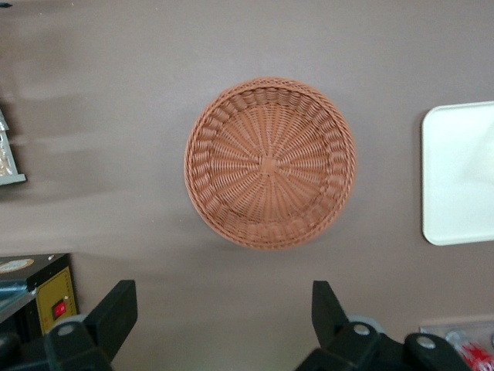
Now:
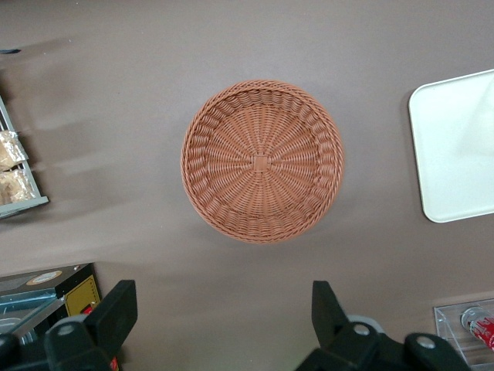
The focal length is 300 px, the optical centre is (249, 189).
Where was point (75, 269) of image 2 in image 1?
[49, 259]
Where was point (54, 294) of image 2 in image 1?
[25, 287]
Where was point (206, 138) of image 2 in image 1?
[214, 132]
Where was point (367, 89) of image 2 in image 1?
[383, 103]
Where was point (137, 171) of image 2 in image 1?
[133, 159]
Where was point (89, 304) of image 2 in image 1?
[61, 300]
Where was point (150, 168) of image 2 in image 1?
[147, 157]
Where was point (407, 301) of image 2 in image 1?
[396, 319]
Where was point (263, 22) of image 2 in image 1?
[288, 18]
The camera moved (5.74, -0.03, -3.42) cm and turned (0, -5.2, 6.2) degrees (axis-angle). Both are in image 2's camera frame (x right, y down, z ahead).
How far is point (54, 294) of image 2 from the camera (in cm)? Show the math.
In image 1: (25, 287)
Lens distortion: small
With the camera's turn undone = (25, 287) rotated by (0, 5.2, -6.2) degrees = (76, 302)
Disparity in x = 76 − 54 = 22 px
Pixels from centre = 76 − 249 = -173 px
Depth = (focal length × move right − pixels from centre × move ahead) ÷ disparity = (300 × 5.74 − (-173) × (-3.42)) ÷ 22 = (1722 − 591.66) ÷ 22 = 1130.34 ÷ 22 = 51.4 cm
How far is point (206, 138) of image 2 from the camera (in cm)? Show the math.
In image 1: (214, 132)
Lens distortion: small
With the camera's turn undone = (214, 132) rotated by (0, 5.2, -6.2) degrees = (235, 135)
Disparity in x = 235 − 206 = 29 px
Pixels from centre = 235 − 249 = -14 px
Depth = (focal length × move right − pixels from centre × move ahead) ÷ disparity = (300 × 5.74 − (-14) × (-3.42)) ÷ 29 = (1722 − 47.88) ÷ 29 = 1674.12 ÷ 29 = 57.7 cm
